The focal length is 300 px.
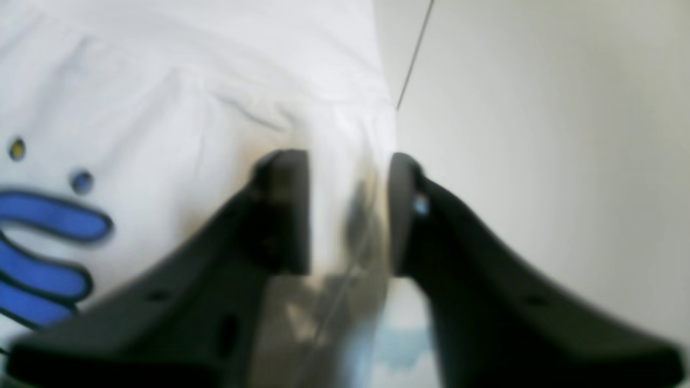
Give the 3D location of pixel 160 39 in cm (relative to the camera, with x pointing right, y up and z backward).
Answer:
(-9.1, 7.6, -14.4)

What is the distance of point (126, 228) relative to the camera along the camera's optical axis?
5.28 inches

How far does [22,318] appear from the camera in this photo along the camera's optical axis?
13.1 cm

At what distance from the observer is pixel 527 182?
7.10 inches

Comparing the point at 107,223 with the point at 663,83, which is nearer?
the point at 107,223

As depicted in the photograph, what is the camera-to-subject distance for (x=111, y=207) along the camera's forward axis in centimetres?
13.4

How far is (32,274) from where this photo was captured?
0.133 meters

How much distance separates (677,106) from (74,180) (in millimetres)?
369

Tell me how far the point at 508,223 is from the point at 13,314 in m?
0.255

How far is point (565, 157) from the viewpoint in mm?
186

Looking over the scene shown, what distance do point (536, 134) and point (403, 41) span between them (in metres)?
0.100

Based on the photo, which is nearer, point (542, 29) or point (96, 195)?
point (96, 195)

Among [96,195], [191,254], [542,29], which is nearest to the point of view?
[191,254]

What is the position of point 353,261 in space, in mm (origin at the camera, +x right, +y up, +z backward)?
(4, -32, -142)

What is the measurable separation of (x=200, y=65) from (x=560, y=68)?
0.210 meters

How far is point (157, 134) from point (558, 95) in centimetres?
22.7

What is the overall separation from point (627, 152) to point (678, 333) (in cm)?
13.4

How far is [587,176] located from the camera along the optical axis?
18.9 cm

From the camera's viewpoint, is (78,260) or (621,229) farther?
(621,229)

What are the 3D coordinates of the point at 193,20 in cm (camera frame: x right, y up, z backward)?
(-7.7, 8.8, -14.9)

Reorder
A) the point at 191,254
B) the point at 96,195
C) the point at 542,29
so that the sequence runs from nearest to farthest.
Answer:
the point at 191,254 < the point at 96,195 < the point at 542,29

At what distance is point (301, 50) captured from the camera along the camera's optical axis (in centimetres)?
15.2

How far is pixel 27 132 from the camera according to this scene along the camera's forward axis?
0.133 meters
